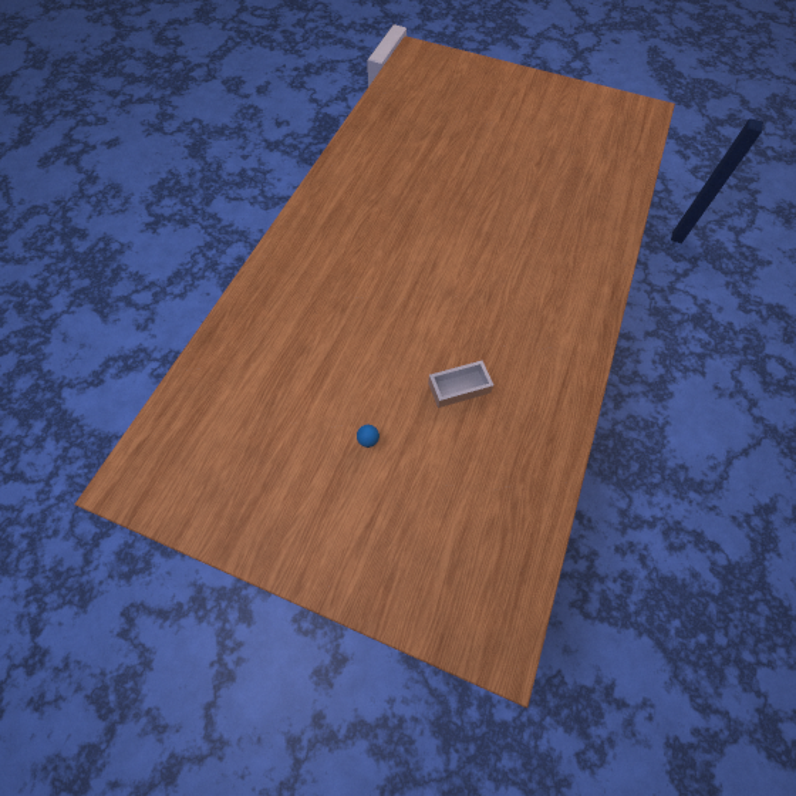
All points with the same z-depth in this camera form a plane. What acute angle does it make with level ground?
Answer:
about 27 deg
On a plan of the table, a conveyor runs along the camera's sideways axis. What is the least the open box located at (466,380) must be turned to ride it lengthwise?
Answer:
about 18 deg
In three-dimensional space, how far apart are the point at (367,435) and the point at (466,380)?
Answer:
about 224 millimetres
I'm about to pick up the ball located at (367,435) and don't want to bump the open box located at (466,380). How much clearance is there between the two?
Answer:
about 122 millimetres
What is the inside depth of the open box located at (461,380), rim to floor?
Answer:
about 24 millimetres
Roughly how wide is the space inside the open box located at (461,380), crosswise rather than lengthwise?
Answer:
about 42 millimetres
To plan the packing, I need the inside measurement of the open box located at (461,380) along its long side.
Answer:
about 92 millimetres
